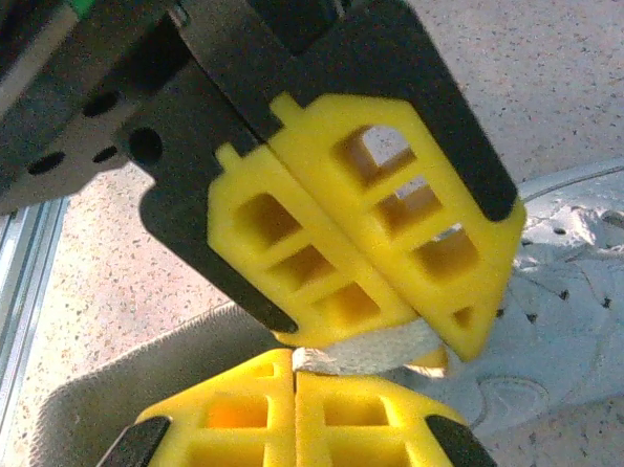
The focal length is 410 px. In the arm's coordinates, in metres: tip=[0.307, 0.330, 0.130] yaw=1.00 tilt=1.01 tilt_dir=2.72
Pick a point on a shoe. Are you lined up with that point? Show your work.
Shoe: at (551, 357)
Spot straight below the gripper: (296, 372)
Error right in the picture ≈ 0.066 m
Error up in the picture ≈ 0.008 m
Picture right, in the arm's axes = (cos(yaw), sin(yaw)) = (cos(1.00), sin(1.00)) = (0.540, 0.841)
Picture up, in the arm's axes = (-sin(yaw), cos(yaw)) = (-0.841, 0.540)
Move = error right × picture right + error up × picture up = 0.066 × (0.540, 0.841) + 0.008 × (-0.841, 0.540) = (0.029, 0.060) m
Target = tip + move = (0.307, 0.330) + (0.029, 0.060) = (0.336, 0.390) m
Distance to move = √(0.029² + 0.060²) = 0.067 m
Lined up (within 0.02 m)? 0.067 ≥ 0.02, so no
